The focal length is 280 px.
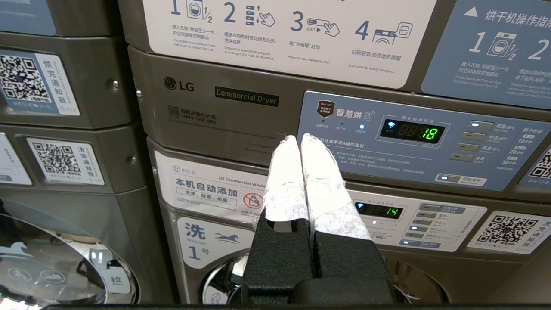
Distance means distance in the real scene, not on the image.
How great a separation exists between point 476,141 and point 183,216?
1.425ft

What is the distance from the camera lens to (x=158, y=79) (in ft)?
1.097

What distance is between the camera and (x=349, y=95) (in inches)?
12.11

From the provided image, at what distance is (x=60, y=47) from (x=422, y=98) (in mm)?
430

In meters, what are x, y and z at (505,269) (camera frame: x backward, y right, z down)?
(-0.475, 0.392, 0.195)

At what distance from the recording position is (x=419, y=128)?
1.057ft

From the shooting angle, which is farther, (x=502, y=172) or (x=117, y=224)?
(x=117, y=224)

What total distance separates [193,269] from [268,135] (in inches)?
14.37

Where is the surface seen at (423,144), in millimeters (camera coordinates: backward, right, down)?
(-334, 176, -13)

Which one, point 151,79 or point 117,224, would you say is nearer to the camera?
point 151,79

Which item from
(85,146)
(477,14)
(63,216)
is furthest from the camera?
(63,216)

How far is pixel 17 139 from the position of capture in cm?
42.1

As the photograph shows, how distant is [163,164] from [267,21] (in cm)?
25.7

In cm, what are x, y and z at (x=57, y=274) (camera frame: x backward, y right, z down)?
(-65.2, -51.0, 27.9)

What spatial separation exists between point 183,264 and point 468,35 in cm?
57.9

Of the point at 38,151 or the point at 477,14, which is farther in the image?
the point at 38,151

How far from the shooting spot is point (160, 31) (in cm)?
29.9

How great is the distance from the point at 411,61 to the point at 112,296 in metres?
0.792

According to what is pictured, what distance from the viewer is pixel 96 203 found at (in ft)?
1.646

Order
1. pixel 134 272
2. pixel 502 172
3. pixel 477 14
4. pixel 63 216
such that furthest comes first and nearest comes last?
pixel 134 272
pixel 63 216
pixel 502 172
pixel 477 14

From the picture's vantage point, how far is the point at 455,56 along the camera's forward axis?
0.274m

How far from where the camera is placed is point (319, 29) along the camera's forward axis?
27.2 cm

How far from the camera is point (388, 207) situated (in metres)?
0.398
